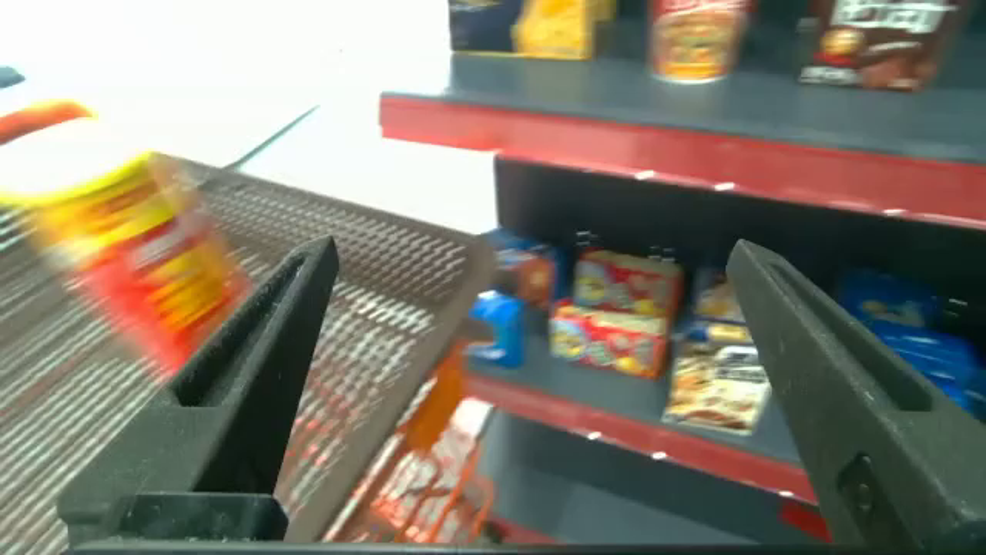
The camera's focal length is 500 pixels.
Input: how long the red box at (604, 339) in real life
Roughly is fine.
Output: 15 cm
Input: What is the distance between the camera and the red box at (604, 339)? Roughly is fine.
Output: 69 cm
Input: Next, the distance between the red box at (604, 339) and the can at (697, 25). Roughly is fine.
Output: 40 cm
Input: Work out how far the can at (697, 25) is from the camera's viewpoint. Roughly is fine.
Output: 44 cm
